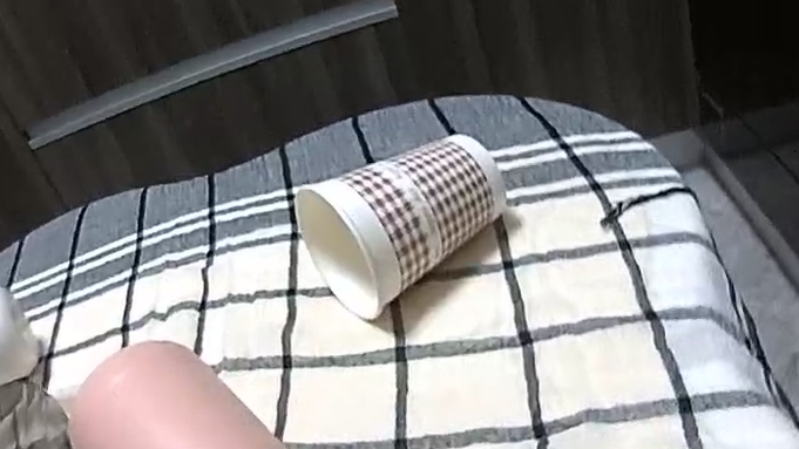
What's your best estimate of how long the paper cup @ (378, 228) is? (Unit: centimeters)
11.0 centimeters

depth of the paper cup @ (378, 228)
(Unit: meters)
0.336 meters

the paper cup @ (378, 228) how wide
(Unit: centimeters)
6.0 centimeters

